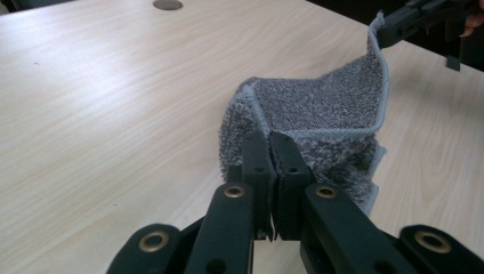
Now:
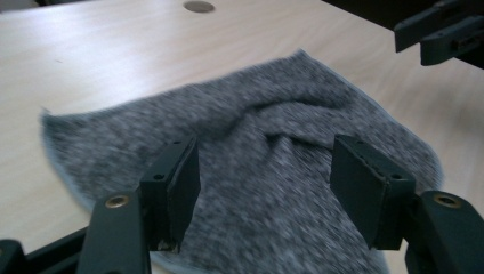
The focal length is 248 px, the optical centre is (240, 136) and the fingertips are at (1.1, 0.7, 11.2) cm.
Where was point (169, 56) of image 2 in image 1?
[141, 53]
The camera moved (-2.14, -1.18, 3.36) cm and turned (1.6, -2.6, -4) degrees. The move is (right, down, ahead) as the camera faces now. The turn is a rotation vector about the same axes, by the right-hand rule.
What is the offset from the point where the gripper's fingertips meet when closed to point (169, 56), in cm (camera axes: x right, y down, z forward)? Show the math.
In image 1: (141, 53)
Lens distortion: small
With the camera's turn undone = (141, 53) rotated by (-1.6, 2.6, 4) degrees = (160, 56)
Shift in x = 160 - 169 = -9 px, too small to triangulate
Depth ~ 28.1 cm
Right of the camera = (x - centre x) * depth / focal length = (169 - 240) * 28.1 / 248 = -8.0 cm
Down from the camera = (y - centre y) * depth / focal length = (56 - 136) * 28.1 / 248 = -9.1 cm
From the fingertips = (right, down, depth) - fingertips = (-8.0, -9.1, 28.1) - (1.1, 0.7, 11.2) = (-9.1, -9.8, 16.9) cm
Between the fingers? no
